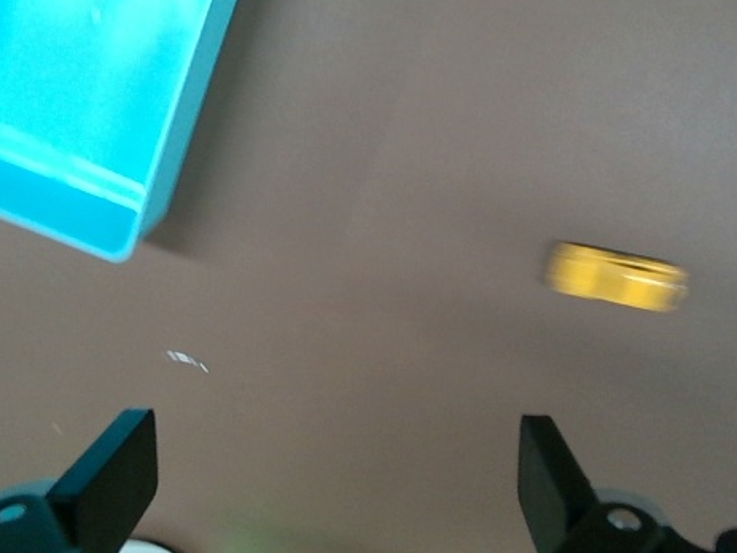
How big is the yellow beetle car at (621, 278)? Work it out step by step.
Physical size ≈ 13.6 cm
Edge pixels: (549, 264), (687, 291)
Size in pixels = √((687 - 549)² + (291 - 264)²) = 141 px
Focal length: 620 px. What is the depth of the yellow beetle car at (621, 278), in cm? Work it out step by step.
Depth = focal length × physical size / size in pixels = 620 × 13.6 / 141 = 59.8 cm
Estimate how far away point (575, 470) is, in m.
0.12
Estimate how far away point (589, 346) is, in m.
0.60
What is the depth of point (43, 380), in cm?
61.4
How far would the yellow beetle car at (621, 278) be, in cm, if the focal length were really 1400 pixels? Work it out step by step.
Depth = focal length × physical size / size in pixels = 1400 × 13.6 / 141 = 135.0 cm
